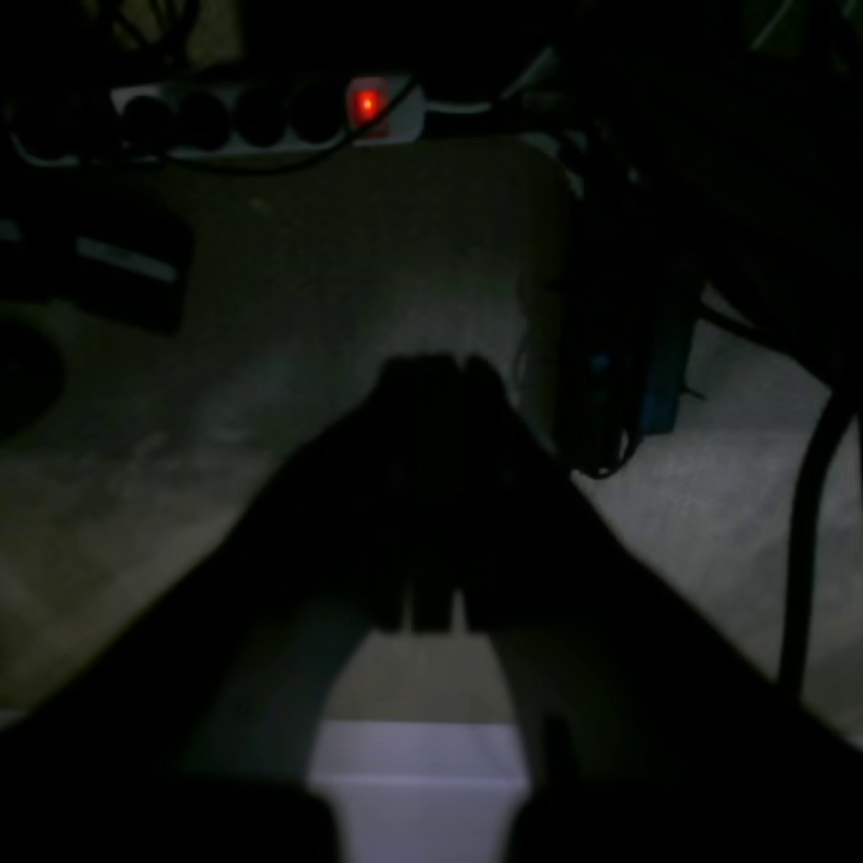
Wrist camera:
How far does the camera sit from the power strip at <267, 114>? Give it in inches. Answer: 16.4 inches
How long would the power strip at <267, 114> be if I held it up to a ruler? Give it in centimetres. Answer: 20.8 centimetres
